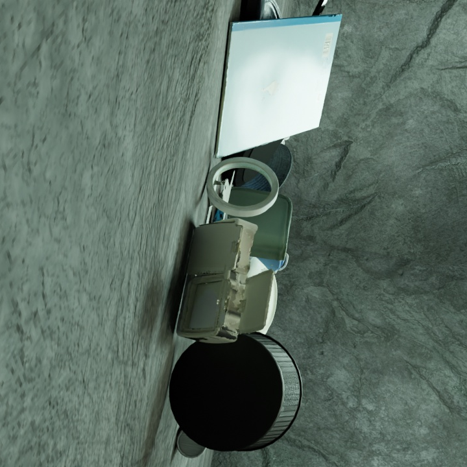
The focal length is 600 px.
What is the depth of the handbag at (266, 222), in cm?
97.2
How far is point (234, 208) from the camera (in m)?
0.759
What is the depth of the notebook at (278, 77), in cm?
84.8
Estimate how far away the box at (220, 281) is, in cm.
66.6
